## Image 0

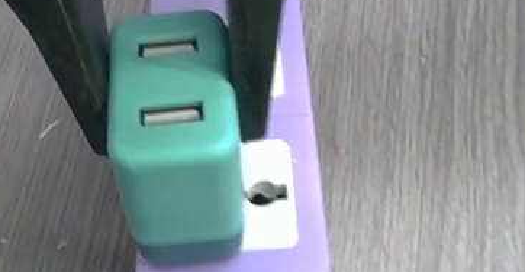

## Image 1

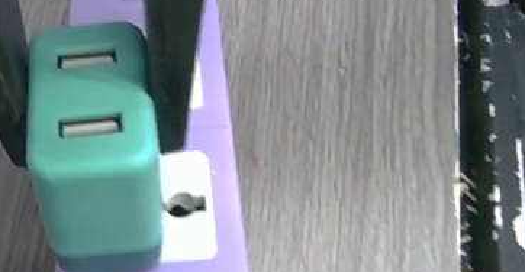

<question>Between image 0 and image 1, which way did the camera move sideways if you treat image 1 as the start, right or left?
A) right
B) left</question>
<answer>B)</answer>
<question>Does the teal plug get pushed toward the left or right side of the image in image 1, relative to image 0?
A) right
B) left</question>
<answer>B)</answer>
